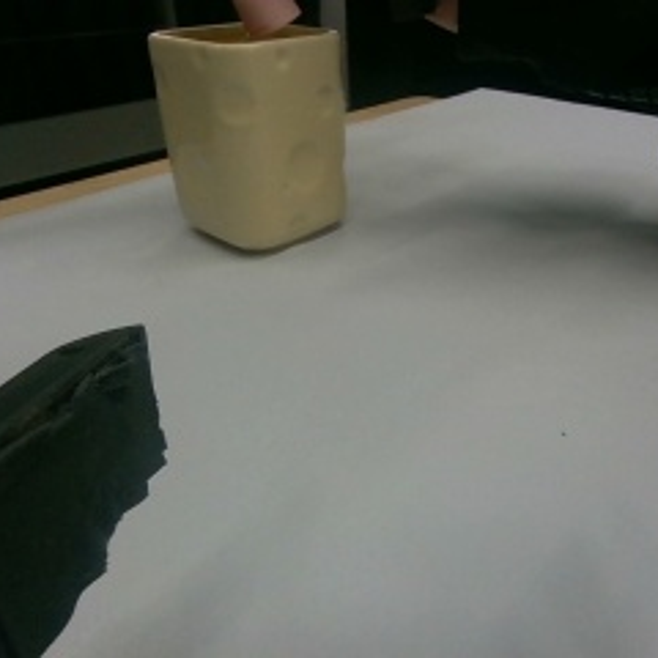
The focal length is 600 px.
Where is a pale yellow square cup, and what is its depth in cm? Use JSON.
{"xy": [248, 89], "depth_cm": 29.3}
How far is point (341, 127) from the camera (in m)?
0.341
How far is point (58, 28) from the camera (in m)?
1.560
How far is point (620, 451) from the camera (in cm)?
21.2
